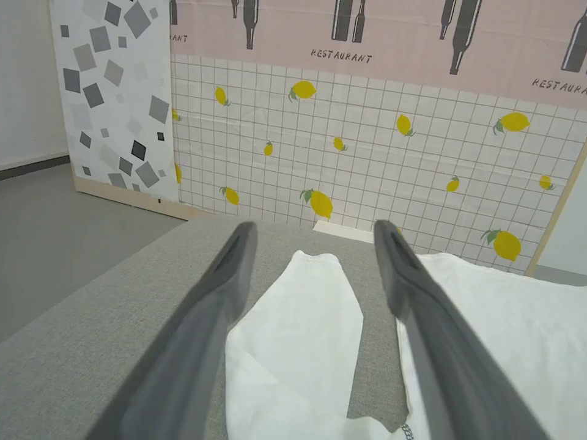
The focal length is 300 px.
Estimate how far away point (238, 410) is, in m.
0.22
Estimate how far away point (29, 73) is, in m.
1.40
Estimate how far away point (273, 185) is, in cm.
108.3
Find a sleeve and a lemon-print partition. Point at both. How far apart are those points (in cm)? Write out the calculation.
Sleeve: pixel (293, 330), depth ≈ 30.0 cm
Lemon-print partition: pixel (378, 153), depth ≈ 93.7 cm
Difference in the image plane ≈ 38.4 cm
Depth difference = 93.7 - 30.0 = 63.7 cm
Distance = √(difference in the image plane² + depth difference²) = √(38.4² + 63.7²) = 74.4 cm
